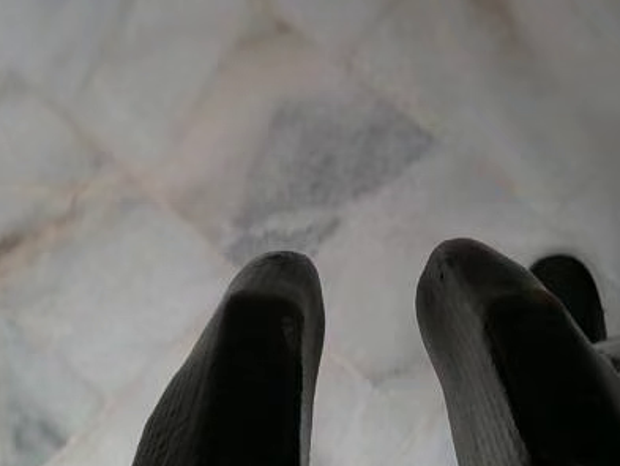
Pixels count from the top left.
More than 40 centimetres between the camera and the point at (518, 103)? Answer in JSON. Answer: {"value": true}
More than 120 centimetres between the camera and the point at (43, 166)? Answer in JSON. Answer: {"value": false}
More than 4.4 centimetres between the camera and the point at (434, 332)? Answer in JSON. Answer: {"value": true}
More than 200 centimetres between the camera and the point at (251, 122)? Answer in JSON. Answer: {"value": false}
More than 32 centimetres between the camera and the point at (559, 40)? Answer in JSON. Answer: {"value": true}
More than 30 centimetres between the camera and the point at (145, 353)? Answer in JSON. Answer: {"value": true}
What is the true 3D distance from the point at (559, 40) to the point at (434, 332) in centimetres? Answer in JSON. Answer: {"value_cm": 65.2}
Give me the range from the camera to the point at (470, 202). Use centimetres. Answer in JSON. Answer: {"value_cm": 67.6}
